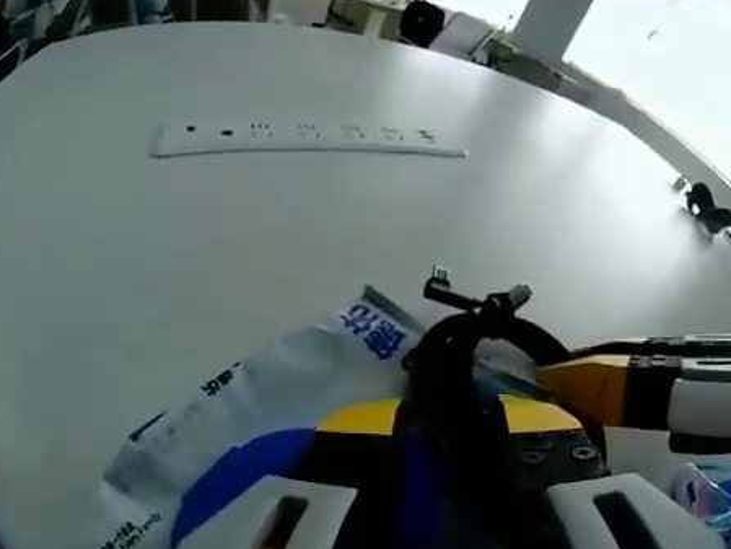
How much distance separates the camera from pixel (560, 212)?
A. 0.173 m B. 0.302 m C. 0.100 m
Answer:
B. 0.302 m
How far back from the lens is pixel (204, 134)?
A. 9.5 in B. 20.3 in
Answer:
A. 9.5 in
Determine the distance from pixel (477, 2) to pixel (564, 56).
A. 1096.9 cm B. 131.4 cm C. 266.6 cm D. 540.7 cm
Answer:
B. 131.4 cm
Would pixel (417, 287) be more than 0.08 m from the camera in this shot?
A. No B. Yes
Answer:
B. Yes
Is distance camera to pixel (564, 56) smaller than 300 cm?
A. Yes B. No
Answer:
A. Yes
